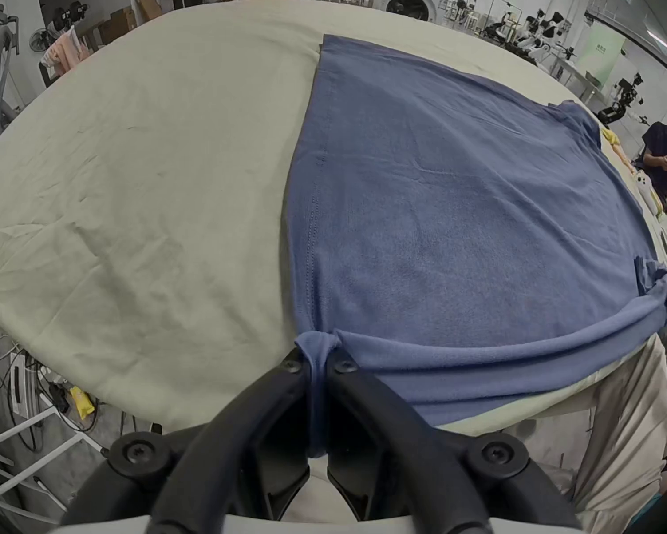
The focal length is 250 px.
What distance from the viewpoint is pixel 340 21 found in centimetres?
36.8

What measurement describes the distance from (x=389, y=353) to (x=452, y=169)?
17.1 centimetres

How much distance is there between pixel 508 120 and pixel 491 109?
29mm

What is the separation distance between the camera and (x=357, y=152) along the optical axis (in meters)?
0.198

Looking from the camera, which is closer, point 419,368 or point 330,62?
point 419,368

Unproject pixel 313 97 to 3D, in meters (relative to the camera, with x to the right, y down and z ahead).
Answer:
(-0.018, -0.163, 0.204)

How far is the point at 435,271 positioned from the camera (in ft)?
0.597

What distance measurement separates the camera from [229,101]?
0.185 meters

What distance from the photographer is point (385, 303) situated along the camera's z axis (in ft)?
0.553

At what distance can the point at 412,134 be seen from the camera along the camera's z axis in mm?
210

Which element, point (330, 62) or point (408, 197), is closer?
point (408, 197)

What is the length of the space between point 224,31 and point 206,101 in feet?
0.927

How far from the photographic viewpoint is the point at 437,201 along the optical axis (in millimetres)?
199

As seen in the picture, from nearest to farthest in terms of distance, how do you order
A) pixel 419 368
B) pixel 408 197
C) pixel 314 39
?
pixel 419 368 → pixel 408 197 → pixel 314 39

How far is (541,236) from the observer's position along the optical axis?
0.197 m

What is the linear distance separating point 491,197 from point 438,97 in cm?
14.2

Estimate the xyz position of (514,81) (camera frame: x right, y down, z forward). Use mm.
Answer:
(432, -408, 373)

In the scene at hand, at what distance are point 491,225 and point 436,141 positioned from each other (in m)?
0.095

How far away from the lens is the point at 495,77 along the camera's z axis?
13.57 inches

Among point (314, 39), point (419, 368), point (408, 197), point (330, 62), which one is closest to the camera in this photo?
point (419, 368)

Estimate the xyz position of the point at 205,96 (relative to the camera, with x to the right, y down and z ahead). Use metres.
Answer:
(-0.125, -0.165, 0.186)

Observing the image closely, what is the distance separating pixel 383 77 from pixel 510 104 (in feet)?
0.734

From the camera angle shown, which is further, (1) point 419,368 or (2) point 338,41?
(2) point 338,41
